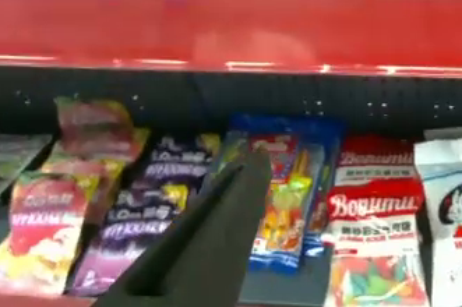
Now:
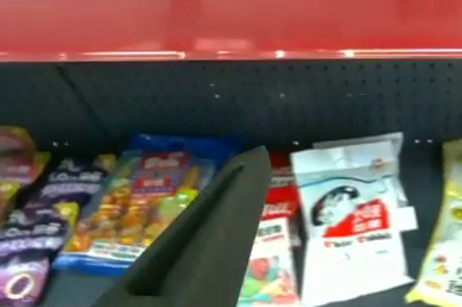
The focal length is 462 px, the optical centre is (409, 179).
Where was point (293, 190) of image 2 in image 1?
[417, 184]
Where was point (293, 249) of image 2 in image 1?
[420, 248]
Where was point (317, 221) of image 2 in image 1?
[447, 219]
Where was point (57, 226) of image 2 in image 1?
[167, 210]
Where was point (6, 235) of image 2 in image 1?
[117, 217]
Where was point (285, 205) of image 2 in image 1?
[411, 200]
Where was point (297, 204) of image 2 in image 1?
[422, 199]
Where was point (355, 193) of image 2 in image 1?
out of view
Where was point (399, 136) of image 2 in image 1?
out of view
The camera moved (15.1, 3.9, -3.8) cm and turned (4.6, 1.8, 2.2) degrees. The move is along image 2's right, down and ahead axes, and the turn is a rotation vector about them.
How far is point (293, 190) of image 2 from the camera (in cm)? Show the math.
Same point in image 1: (417, 184)
Lens distortion: small
With the camera's turn undone = (417, 184) rotated by (-4.6, -1.8, -2.2) degrees = (403, 221)
Shift in x = 403 - 293 = 110 px
Pixels from centre = 403 - 409 = -6 px
Depth = (focal length * move right - pixels from centre * move ahead) / shift = (462 * 15.1 - (-6) * (-3.8)) / 110 = (6976.2 - 22.8) / 110 = 6953.4 / 110 = 63.2 cm
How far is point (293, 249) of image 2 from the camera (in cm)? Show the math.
Same point in image 1: (420, 248)
Lens distortion: small
With the camera's turn undone = (420, 248) rotated by (-4.6, -1.8, -2.2) degrees = (409, 286)
Shift in x = 409 - 293 = 116 px
Pixels from centre = 409 - 409 = 0 px
Depth = (focal length * move right - pixels from centre * move ahead) / shift = (462 * 15.1 - 0 * (-3.8)) / 116 = (6976.2 - 0) / 116 = 6976.2 / 116 = 60.1 cm
